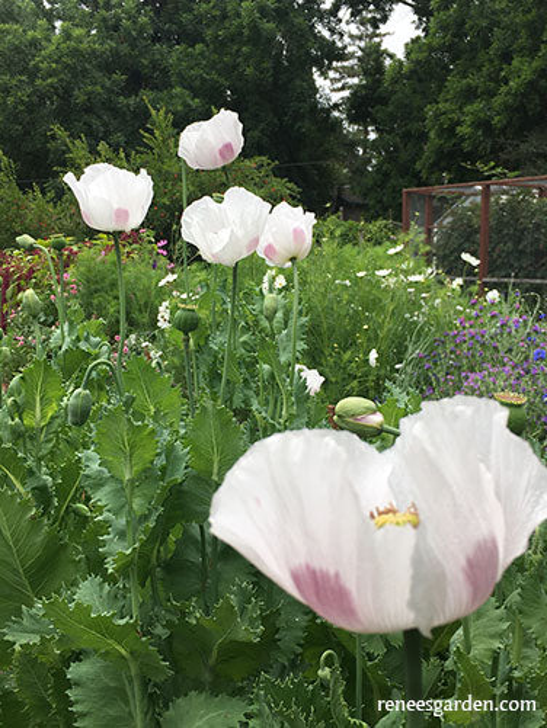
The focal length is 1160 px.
- The large white poppy flower at [226, 225] closer than the green leaf at [105, 637]? Reply YES or NO.
- NO
- closer to camera: the hairy flower stem at [121, 311] or point [380, 564]?
- Point [380, 564]
- What's the camera's distance to point [140, 488]? (Unit: millimetres) Roughly is fine.
- Around 1000 mm
- Guess how far point [312, 443] is from the lens. (Unit: millimetres) Roughly is fine.
- Around 583 mm
- For this image, is point [368, 611] less than 300 mm away from the camera? Reply YES or NO.
- NO
- What's the spatial distance between the green leaf at [105, 637] and point [380, 564]? (Unit: millimetres) Roughly is fine.
- Around 386 mm
